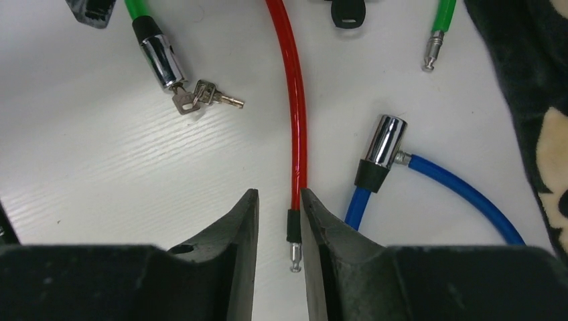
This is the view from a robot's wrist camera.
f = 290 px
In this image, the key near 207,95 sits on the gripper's left.
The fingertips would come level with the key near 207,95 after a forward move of 11 cm.
